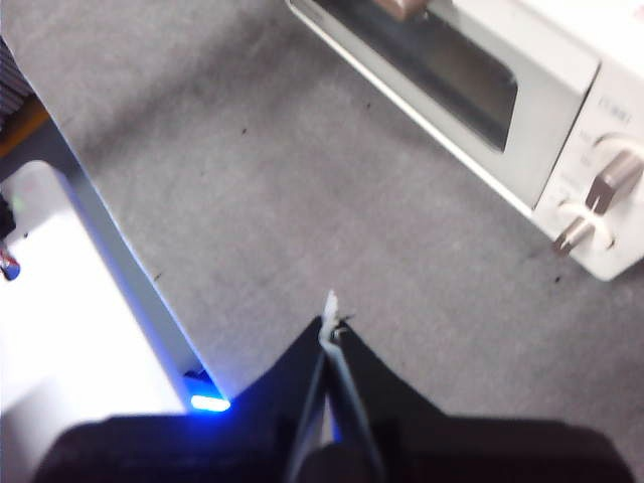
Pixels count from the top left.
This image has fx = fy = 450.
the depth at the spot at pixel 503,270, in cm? 34.9 cm.
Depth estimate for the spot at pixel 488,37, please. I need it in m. 0.216 m.
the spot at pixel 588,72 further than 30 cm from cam No.
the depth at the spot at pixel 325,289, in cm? 37.7 cm.
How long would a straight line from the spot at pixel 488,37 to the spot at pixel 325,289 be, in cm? 22.5 cm.
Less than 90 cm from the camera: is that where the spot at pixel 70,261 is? Yes.
